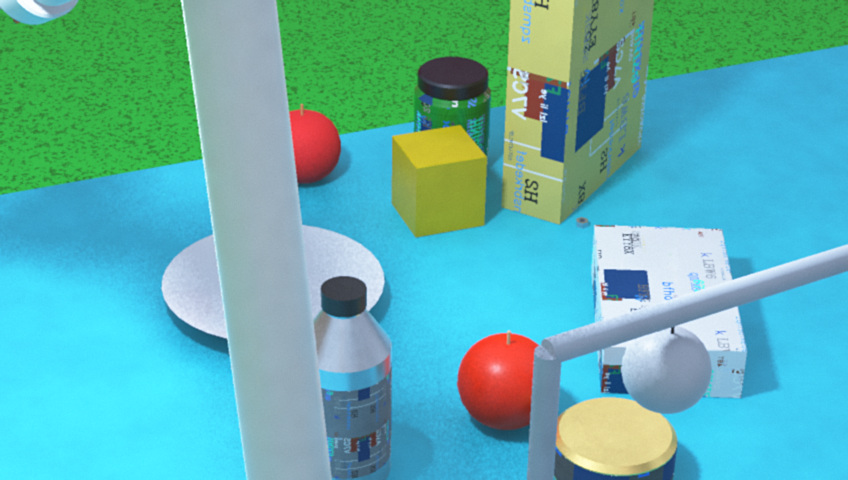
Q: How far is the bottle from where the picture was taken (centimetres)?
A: 115.3 centimeters
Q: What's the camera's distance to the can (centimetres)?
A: 119.9 centimeters
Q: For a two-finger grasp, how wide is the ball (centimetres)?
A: 4.1 centimeters
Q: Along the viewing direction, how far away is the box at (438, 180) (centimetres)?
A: 147.1 centimeters
